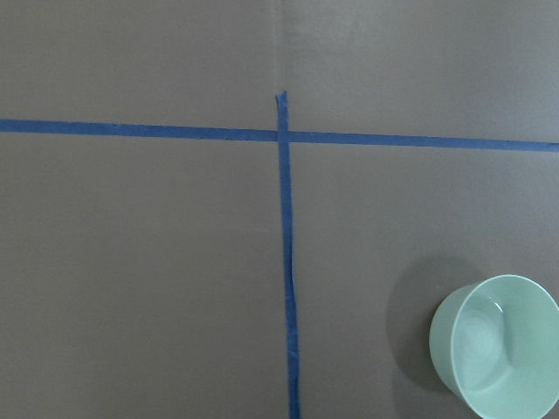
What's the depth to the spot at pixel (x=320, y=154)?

around 35.2 cm

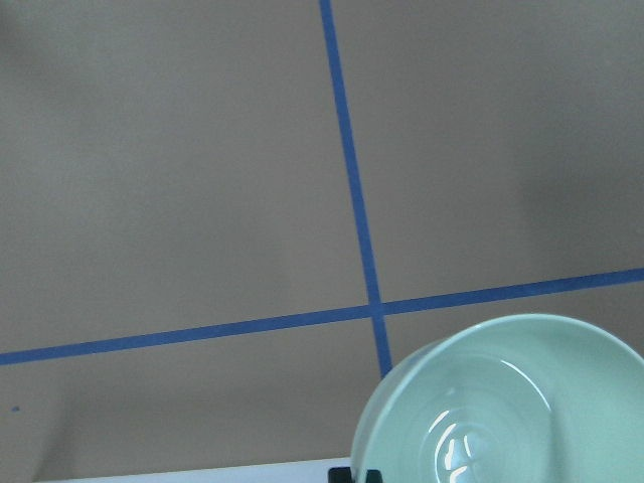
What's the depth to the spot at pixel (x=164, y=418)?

around 37.6 cm

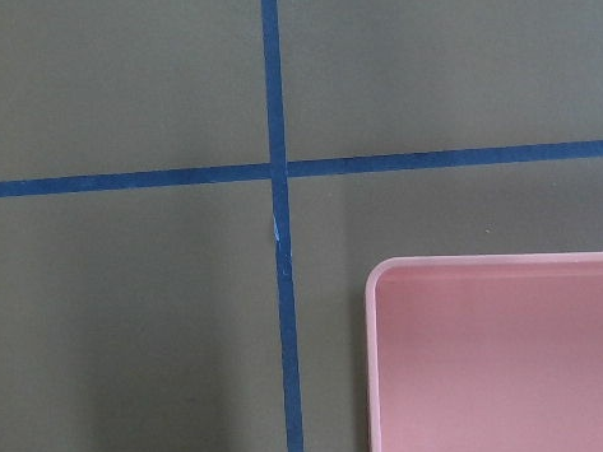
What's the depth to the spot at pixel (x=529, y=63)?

around 37.8 cm

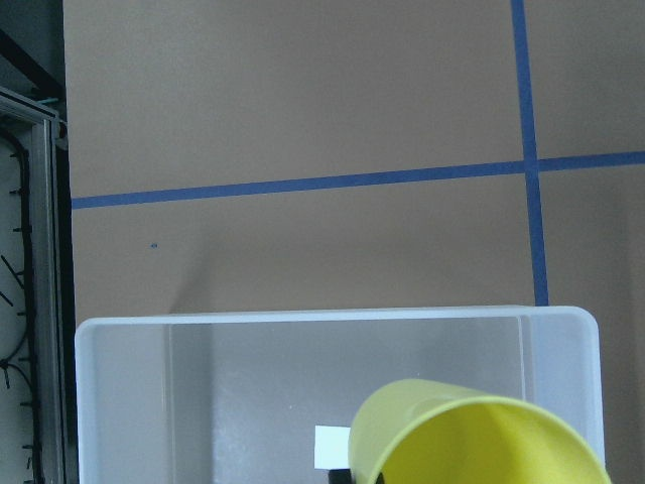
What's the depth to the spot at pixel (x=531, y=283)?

around 36.5 cm

